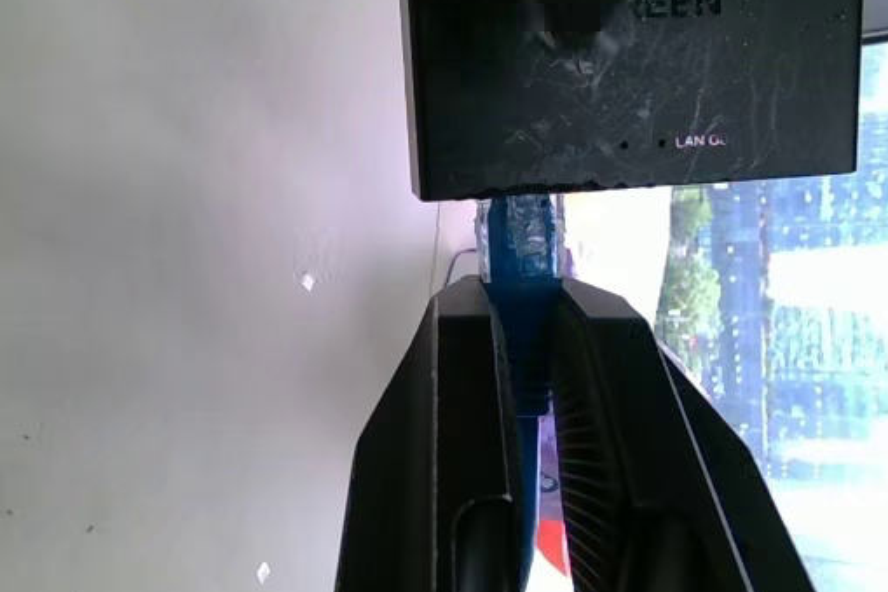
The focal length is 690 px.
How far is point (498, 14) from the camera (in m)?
0.07
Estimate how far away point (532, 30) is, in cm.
7.1
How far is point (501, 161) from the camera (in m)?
0.07
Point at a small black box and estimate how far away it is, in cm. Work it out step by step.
Pixel: (632, 9)
Edge pixels: (403, 18), (859, 18)
Size in pixels = 859 - 403 = 456 px
True size ≈ 4.9 cm
Depth = focal length × true size / size in pixels = 690 × 4.9 / 456 = 7.4 cm
